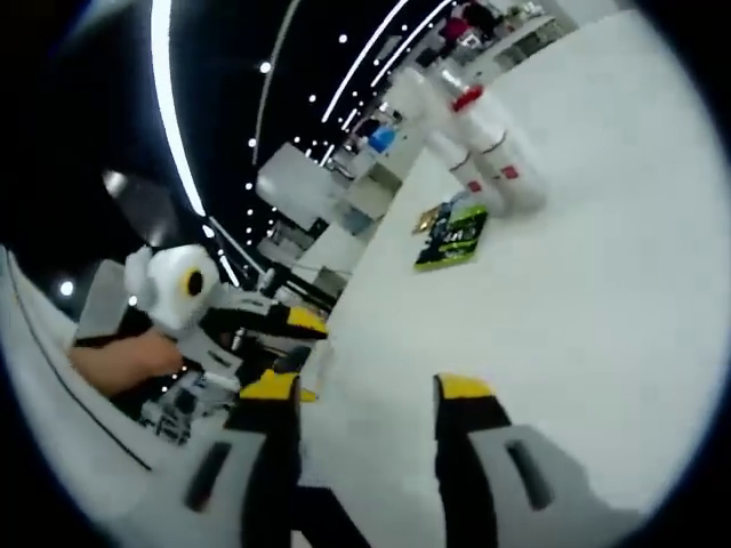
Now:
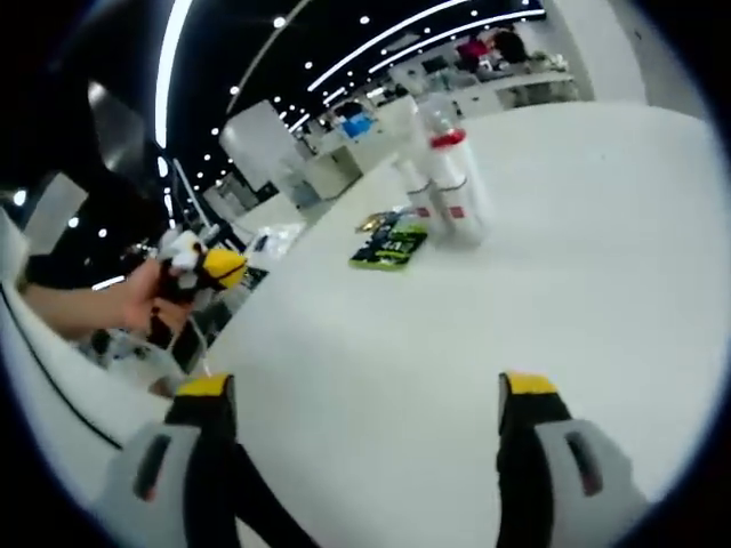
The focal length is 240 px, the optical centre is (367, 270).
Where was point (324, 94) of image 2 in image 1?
[340, 120]
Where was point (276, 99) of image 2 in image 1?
[296, 140]
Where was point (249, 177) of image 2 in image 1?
[297, 219]
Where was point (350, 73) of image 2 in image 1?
[354, 93]
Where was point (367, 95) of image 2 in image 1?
[380, 109]
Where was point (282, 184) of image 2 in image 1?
[331, 216]
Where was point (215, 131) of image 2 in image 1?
[249, 186]
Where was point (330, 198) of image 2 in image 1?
[381, 215]
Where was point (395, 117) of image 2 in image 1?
[406, 98]
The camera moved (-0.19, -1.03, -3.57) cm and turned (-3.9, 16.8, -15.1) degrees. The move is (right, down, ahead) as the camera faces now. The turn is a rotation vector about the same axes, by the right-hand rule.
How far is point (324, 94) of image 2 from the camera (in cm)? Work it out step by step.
Match in image 1: (340, 120)
Lens distortion: too large to triangulate
Depth by eye ≈ 432.0 cm
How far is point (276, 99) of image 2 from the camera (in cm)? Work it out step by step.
Match in image 1: (296, 140)
Lens distortion: too large to triangulate
Depth by eye ≈ 400.9 cm
